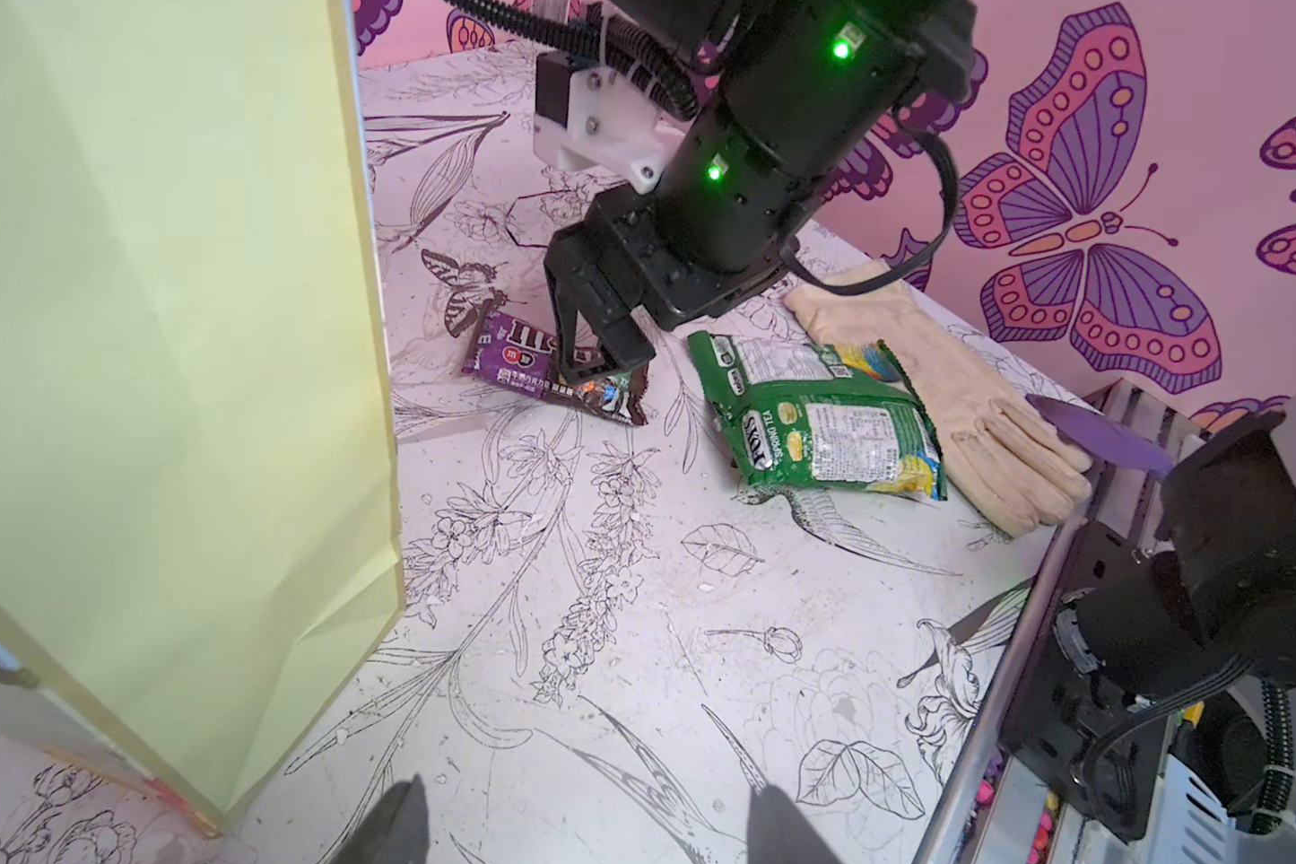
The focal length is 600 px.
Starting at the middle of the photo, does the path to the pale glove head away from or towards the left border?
away from

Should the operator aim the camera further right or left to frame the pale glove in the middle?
right

